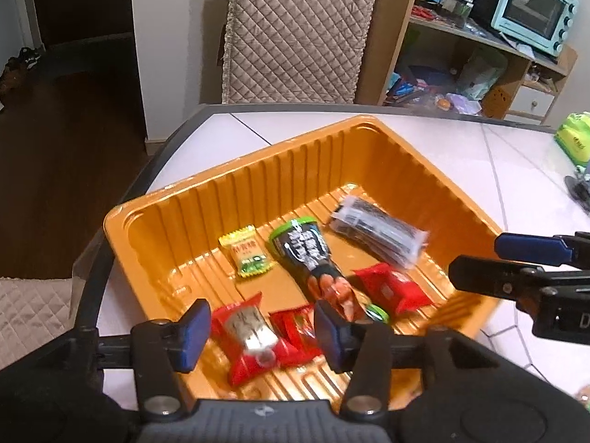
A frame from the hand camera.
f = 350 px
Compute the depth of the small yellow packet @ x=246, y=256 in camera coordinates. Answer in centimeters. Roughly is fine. I'd say 28 cm.
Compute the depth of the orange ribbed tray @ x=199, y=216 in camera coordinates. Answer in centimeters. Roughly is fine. I'd say 27 cm.
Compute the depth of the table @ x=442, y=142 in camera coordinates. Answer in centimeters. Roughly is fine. I'd say 45 cm.
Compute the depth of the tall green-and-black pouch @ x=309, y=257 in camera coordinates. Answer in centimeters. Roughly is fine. I'd say 27 cm.
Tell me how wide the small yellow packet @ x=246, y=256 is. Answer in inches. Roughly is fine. Roughly 1 in.
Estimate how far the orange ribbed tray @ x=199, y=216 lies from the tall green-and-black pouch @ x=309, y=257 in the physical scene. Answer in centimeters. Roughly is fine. Just about 9 cm.
